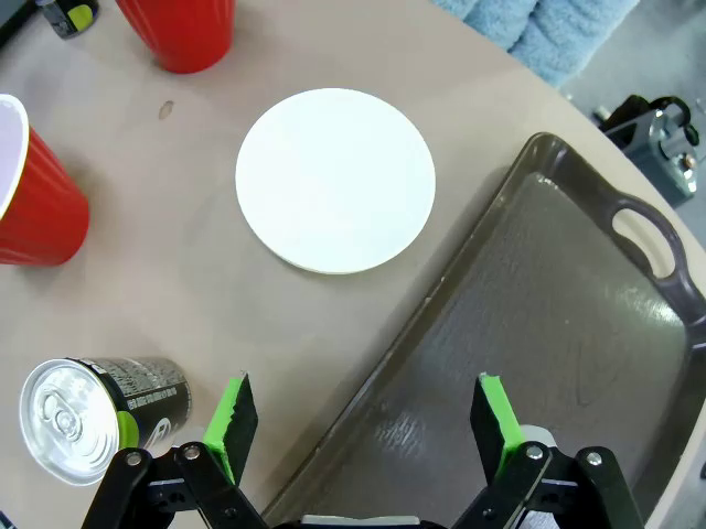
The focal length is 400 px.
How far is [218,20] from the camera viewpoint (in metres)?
0.228

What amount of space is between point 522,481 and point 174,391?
0.617 ft

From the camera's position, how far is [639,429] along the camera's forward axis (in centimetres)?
26.0

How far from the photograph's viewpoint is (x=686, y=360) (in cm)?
27.5

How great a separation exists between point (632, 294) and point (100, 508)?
1.192 ft

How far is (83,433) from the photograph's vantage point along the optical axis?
120 millimetres

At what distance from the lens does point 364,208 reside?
0.214m

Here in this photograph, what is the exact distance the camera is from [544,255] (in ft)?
0.902

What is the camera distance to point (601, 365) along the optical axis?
0.870 ft

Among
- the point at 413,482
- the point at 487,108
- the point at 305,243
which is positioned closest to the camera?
the point at 305,243

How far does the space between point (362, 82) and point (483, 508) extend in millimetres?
291

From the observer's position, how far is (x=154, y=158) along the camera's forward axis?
25.5cm

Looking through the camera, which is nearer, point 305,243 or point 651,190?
point 305,243

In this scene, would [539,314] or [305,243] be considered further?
[539,314]

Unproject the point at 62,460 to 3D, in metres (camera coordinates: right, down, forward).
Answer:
(-0.116, 0.074, 0.115)

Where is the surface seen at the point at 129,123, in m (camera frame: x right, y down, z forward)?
(-0.171, -0.114, 0.257)

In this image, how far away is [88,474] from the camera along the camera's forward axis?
4.57 inches

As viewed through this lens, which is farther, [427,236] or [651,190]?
[651,190]

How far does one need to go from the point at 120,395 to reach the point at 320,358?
0.131m

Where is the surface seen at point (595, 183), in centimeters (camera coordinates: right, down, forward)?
(19.1, -7.1, 27.2)

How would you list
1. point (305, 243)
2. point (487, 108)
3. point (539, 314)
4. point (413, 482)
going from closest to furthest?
point (305, 243) < point (413, 482) < point (539, 314) < point (487, 108)

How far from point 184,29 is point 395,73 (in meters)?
0.164

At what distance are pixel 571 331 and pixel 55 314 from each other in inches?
14.88
